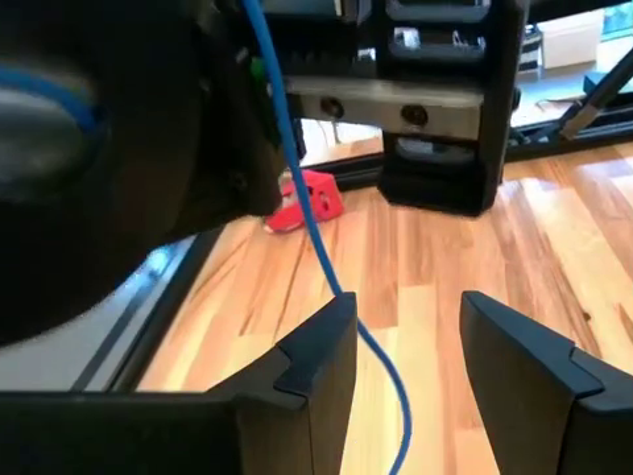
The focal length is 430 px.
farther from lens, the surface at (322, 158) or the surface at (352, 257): The surface at (322, 158)
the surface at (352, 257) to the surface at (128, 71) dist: 0.45 metres
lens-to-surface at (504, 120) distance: 0.09 metres
